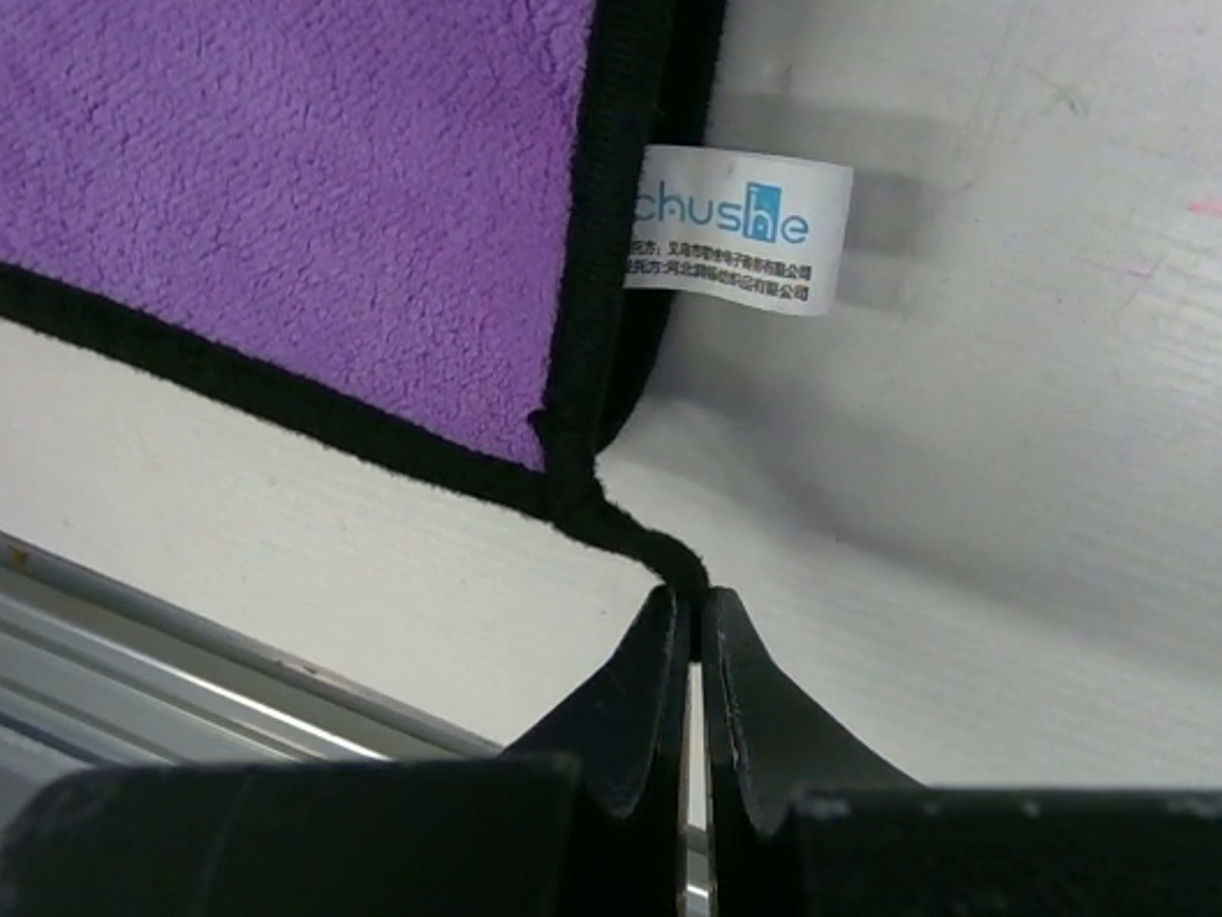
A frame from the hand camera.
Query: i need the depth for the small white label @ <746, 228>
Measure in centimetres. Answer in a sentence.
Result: Looking through the camera, the small white label @ <746, 228> is about 12.4 cm away.
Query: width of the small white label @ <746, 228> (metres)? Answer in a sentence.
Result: The small white label @ <746, 228> measures 0.020 m across.
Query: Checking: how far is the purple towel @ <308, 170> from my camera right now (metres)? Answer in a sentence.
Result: The camera sees the purple towel @ <308, 170> at a depth of 0.138 m.
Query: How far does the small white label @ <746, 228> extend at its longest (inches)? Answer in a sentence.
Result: The estimated length of the small white label @ <746, 228> is 1.2 in.
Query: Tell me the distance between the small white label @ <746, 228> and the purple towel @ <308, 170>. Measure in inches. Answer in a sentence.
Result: Between the small white label @ <746, 228> and the purple towel @ <308, 170>, the distance is 2.7 in.
